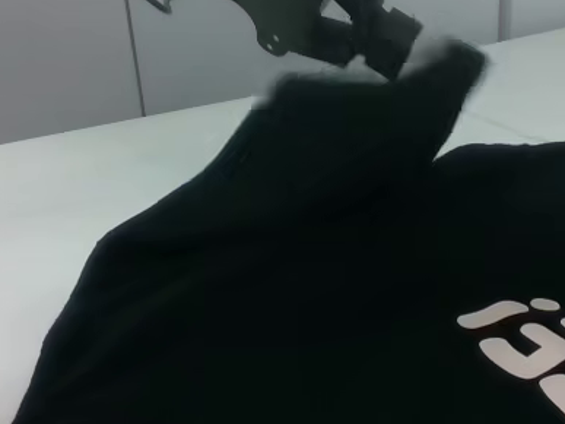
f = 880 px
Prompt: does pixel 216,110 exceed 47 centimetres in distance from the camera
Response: Yes.

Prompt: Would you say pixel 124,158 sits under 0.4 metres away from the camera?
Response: No.

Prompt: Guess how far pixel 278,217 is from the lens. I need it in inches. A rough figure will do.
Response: 21

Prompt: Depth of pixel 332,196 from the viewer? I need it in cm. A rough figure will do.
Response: 54

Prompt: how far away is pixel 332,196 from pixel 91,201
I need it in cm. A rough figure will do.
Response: 18

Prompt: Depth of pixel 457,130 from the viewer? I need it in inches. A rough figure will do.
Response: 27

